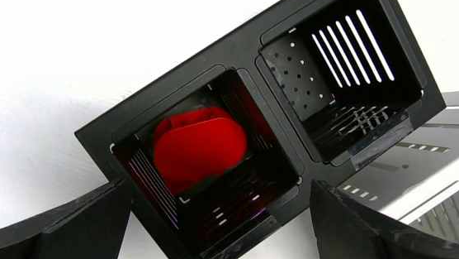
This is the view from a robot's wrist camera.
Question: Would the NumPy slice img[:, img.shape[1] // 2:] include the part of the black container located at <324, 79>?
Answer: Yes

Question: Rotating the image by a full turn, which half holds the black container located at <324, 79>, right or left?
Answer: Right

